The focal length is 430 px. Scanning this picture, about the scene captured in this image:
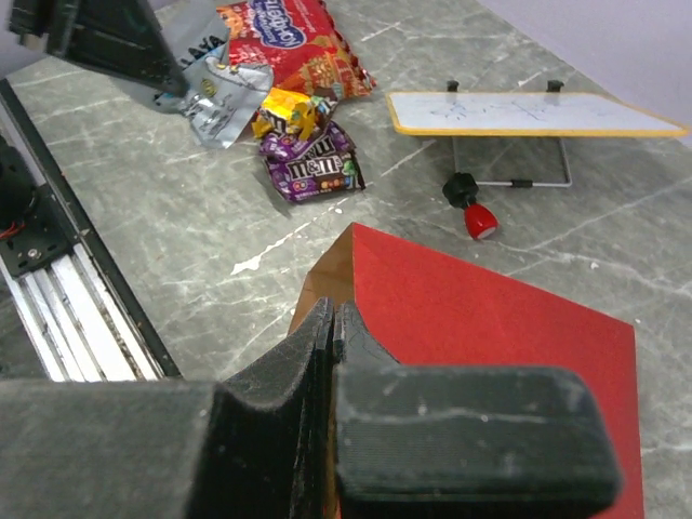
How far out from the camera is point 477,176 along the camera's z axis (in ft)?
1.844

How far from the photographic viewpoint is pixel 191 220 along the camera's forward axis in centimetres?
53.1

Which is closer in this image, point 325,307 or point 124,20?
point 325,307

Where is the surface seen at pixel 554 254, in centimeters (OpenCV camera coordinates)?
(24.2, -0.2, 51.2)

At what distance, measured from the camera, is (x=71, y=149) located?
1.909 feet

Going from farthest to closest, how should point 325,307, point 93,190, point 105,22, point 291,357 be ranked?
point 93,190 > point 105,22 > point 325,307 > point 291,357

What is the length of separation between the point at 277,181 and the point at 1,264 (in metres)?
0.339

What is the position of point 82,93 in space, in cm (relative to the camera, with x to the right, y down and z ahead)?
(-40.6, -24.4, 62.8)

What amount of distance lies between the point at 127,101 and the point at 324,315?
64.1 cm

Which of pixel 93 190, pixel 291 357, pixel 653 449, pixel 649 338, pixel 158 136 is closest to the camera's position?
pixel 291 357

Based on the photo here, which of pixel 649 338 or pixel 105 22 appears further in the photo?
pixel 649 338

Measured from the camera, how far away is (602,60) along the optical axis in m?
0.624

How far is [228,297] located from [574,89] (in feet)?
1.912

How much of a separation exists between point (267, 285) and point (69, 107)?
16.69 inches

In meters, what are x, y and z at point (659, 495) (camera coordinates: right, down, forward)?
(0.290, 0.227, 0.400)

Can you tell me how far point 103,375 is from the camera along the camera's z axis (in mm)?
446

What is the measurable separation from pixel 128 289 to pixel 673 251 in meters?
0.658

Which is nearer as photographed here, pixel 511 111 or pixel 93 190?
pixel 511 111

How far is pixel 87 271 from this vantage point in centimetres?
49.8

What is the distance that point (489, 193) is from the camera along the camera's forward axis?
55.1 centimetres

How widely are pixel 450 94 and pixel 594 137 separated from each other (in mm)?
214

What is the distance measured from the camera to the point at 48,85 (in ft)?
2.085

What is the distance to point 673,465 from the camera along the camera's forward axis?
1.349 ft
